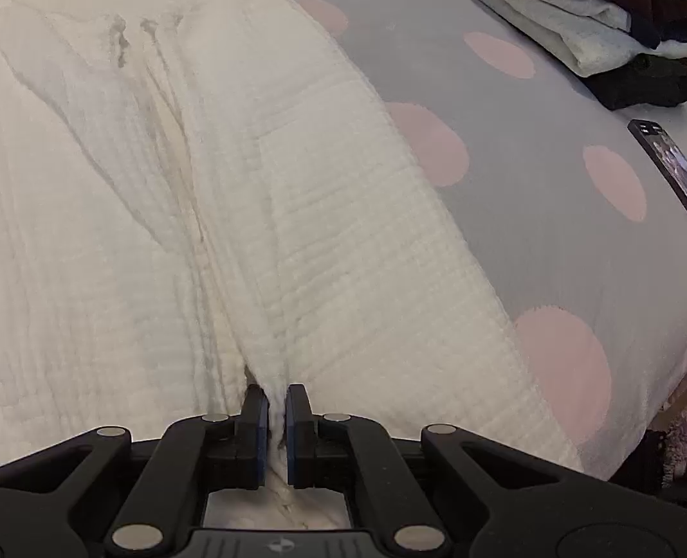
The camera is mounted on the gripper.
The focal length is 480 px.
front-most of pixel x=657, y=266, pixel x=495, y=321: pixel x=495, y=321
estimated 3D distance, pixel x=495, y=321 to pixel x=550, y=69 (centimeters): 31.8
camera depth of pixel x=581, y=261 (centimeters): 24.6
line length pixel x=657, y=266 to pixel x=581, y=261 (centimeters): 8.1
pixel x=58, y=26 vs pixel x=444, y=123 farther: pixel x=444, y=123
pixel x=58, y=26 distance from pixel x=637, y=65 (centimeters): 45.6
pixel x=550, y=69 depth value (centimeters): 37.4
